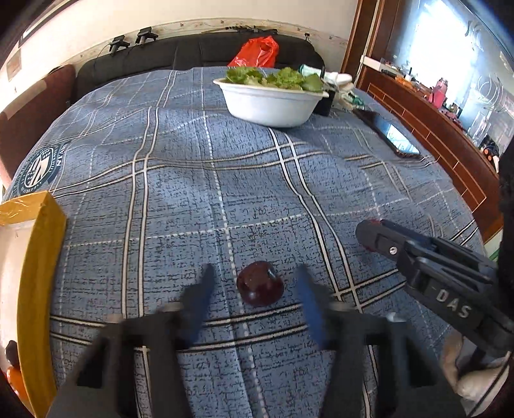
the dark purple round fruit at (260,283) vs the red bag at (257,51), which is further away red bag
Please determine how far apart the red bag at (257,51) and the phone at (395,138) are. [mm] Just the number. 792
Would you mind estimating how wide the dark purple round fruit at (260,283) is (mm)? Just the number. 25
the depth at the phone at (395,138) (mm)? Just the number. 273
